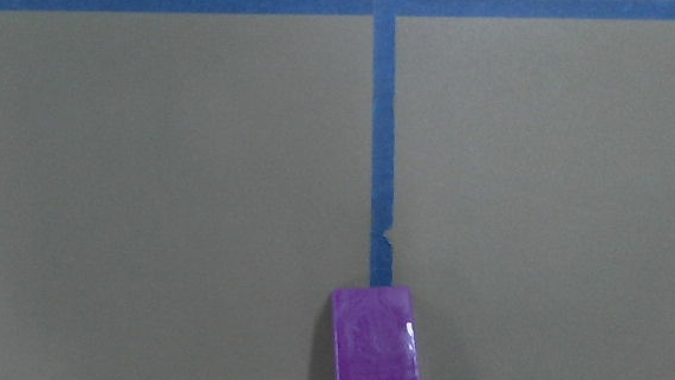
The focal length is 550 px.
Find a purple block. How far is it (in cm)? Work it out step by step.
Position in the image: (372, 319)
Opposite edges: (336, 358), (415, 355)
Apparent size = √((415 - 336)² + (358 - 355)²) = 79 px
Physical size ≈ 2.9 cm
Distance = focal length × physical size / apparent size = 550 × 2.9 / 79 = 20.2 cm
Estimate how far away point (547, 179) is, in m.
0.24
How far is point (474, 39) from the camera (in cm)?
24.3
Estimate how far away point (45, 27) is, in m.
0.24
